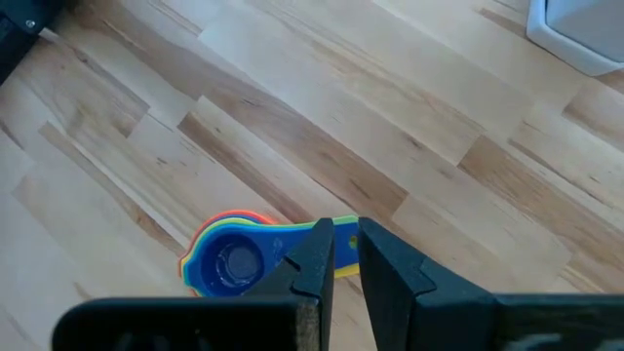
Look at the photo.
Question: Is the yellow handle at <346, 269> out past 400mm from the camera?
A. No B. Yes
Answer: A.

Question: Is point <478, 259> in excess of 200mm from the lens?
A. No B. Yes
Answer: B.

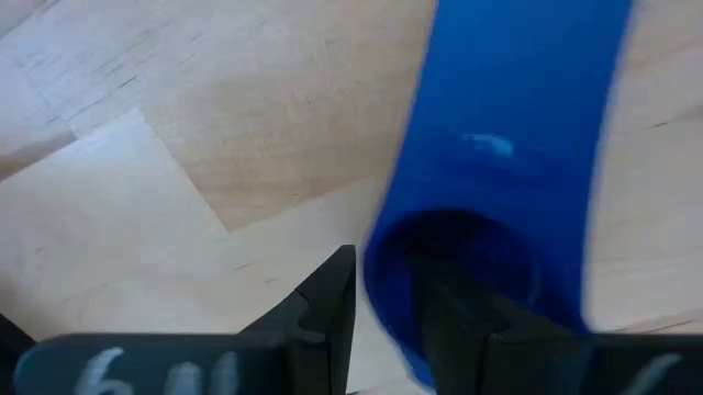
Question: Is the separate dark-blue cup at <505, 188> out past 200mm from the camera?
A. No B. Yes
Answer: A.

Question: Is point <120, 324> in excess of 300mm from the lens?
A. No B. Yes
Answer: A.

